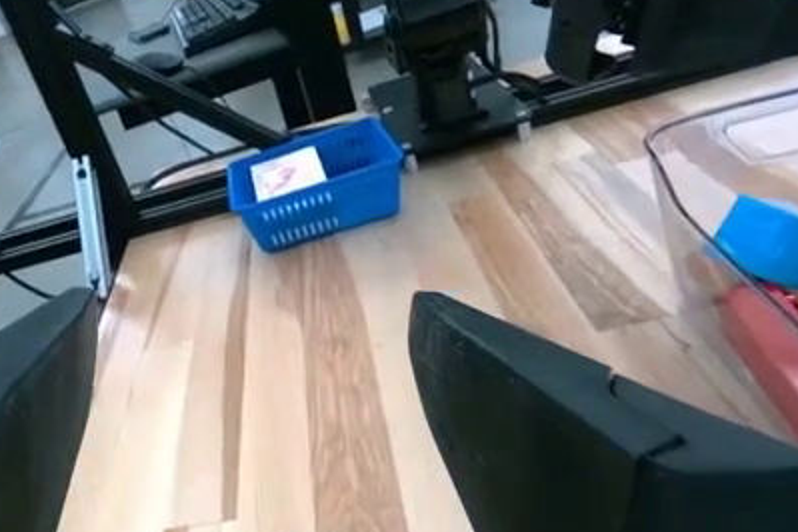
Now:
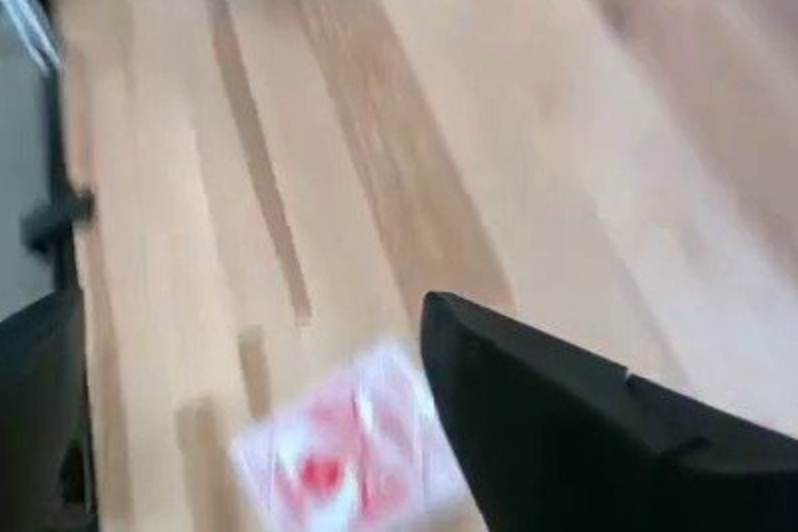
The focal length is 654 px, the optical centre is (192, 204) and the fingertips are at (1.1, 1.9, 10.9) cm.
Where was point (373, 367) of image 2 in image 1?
out of view
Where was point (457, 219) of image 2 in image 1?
[378, 464]
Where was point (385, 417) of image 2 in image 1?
out of view
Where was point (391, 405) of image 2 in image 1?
out of view
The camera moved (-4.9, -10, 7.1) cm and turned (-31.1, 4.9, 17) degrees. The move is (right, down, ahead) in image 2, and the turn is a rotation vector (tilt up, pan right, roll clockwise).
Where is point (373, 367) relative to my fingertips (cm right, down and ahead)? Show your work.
Same point in image 1: out of view, so can't triangulate
Depth by eye ≈ 28.8 cm
Right of the camera = (x - centre x) * depth / focal length = (373 - 192) * 28.8 / 654 = 8.0 cm
Down from the camera = (y - centre y) * depth / focal length = (367 - 204) * 28.8 / 654 = 7.2 cm
Offset = (right, down, depth) - fingertips = (8.0, 7.2, 28.8) - (1.1, 1.9, 10.9) = (6.9, 5.3, 17.9) cm
If I closed now, would that point be between the fingertips? no
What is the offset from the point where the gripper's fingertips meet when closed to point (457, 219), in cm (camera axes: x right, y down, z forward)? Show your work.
Same point in image 1: (378, 464)
Lens distortion: small
Corrected for the turn = (378, 464) rotated by (31.1, -4.9, -17) degrees = (324, 45)
Parallax in y = 45 - 219 = -174 px
Pixels from centre = 45 - 204 = -159 px
Depth = (focal length * move down - pixels from centre * move ahead) / parallax = (654 * (-10) - (-159) * 7.1) / (-174) = (-6540 - (-1128.9)) / (-174) = -5411.1 / (-174) = 31.1 cm
Right of the camera = (x - centre x) * depth / focal length = (457 - 192) * 31.1 / 654 = 12.6 cm
Down from the camera = (y - centre y) * depth / focal length = (219 - 204) * 31.1 / 654 = 0.7 cm
Offset = (right, down, depth) - fingertips = (12.6, 0.7, 31.1) - (1.1, 1.9, 10.9) = (11.5, -1.2, 20.2) cm
If I closed now, would that point be between the fingertips? no
